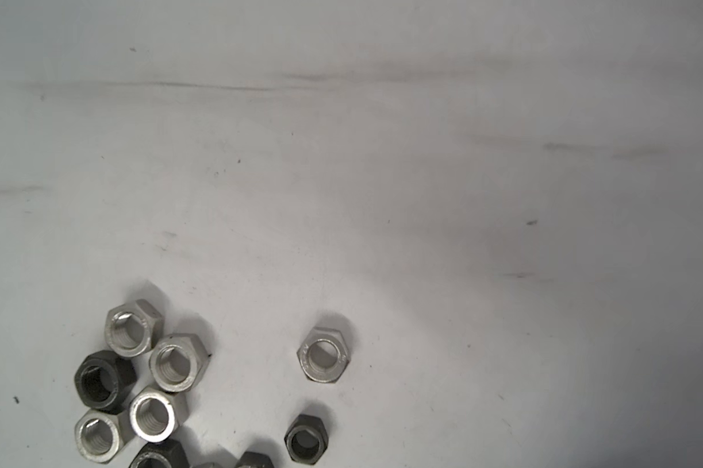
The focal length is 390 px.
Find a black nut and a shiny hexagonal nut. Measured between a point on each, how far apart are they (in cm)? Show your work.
Black nut: at (106, 371), depth ~ 18.8 cm
Shiny hexagonal nut: at (133, 324), depth ~ 18.7 cm
Difference in the image plane ~ 2.6 cm
Depth difference = 18.8 - 18.7 = 0.1 cm
Total distance = sqrt(difference in the image plane**2 + depth difference**2) = sqrt(2.6**2 + 0.1**2) = 2.6 cm
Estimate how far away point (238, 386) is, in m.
0.184
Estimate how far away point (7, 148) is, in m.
0.195
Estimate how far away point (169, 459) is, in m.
0.177
